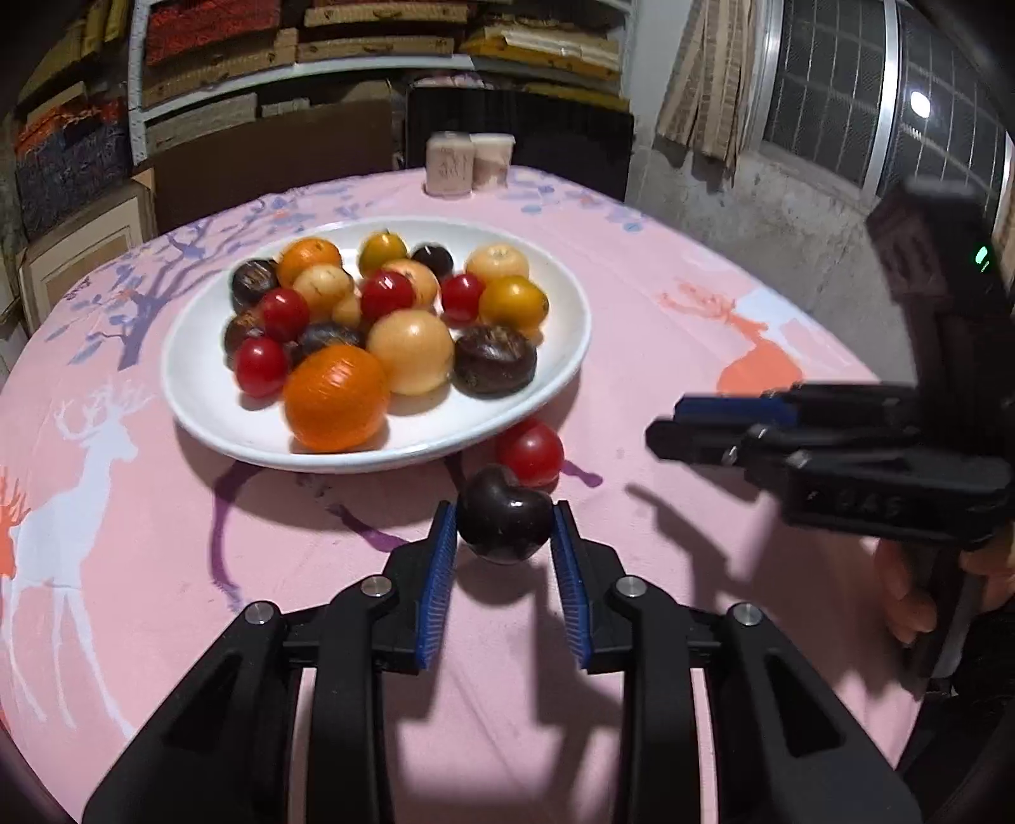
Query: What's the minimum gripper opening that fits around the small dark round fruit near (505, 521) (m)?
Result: 0.030m.
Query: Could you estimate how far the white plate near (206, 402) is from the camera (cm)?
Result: 15.7cm.
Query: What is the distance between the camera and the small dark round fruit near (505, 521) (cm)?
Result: 11.1cm.
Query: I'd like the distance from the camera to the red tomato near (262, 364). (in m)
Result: 0.163m.
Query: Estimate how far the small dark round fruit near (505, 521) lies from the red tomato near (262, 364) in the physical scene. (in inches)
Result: 5.5in.
